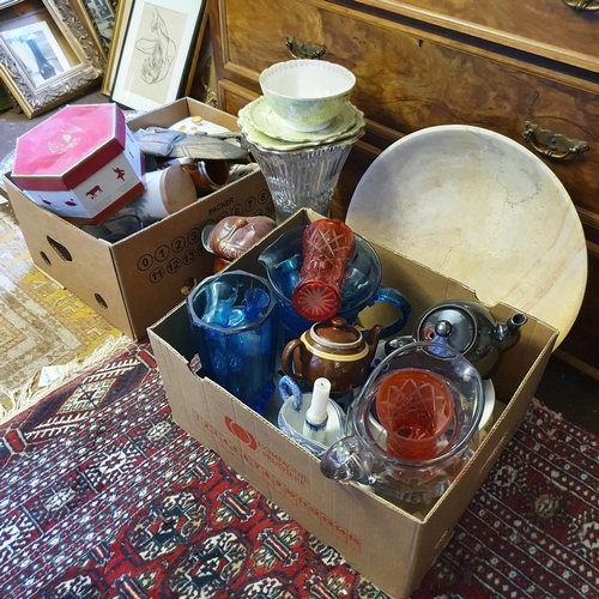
Tell me how far into the scene the blue glass pitcher @ (350,289) sits, measured from the camera.
1.60m
What's the camera depth reading for the white ceramic bowl @ (477,218)?
1.71m
Is the cardboard box @ (146,252) nearer the camera than the pewter teapot @ (467,332) is? True or false?
false
